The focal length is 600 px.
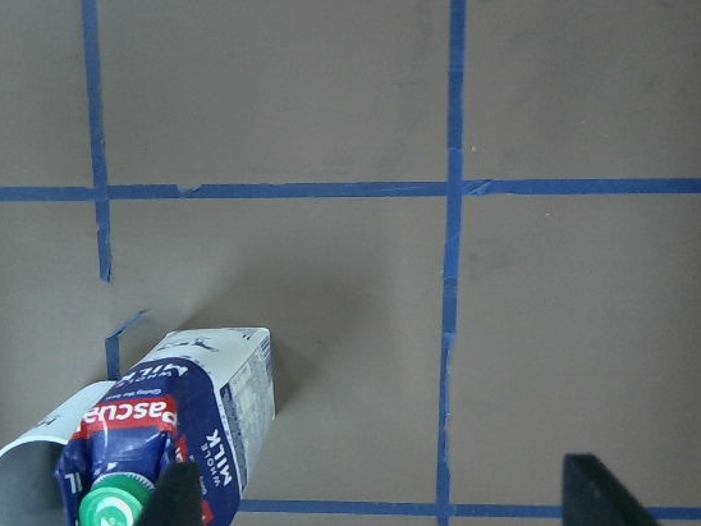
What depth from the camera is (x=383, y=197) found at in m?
0.405

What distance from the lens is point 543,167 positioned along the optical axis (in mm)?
397

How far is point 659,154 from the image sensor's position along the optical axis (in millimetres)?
394

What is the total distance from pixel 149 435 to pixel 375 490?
0.763 ft

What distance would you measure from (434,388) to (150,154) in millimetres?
258

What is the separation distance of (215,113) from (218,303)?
0.133 meters

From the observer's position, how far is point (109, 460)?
0.255 metres

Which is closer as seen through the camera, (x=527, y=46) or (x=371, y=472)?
(x=527, y=46)

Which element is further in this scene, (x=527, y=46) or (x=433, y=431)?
(x=433, y=431)

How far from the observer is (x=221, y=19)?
15.20 inches

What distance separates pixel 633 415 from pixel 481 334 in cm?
12.3

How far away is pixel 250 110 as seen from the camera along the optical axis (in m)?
0.397

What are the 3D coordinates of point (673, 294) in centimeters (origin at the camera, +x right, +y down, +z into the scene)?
(21.9, 2.2, 41.0)

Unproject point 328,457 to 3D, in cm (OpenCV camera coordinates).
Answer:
(-1.7, 14.4, 44.1)

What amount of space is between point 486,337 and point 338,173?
15.4 cm

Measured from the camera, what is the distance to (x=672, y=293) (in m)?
0.410

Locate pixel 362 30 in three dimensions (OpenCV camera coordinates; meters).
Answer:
(0.008, -0.151, 0.385)

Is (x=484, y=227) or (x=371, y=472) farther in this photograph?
(x=371, y=472)

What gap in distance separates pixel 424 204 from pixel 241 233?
5.03 inches

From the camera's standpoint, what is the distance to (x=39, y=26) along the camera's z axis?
0.390m

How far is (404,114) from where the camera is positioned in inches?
15.51
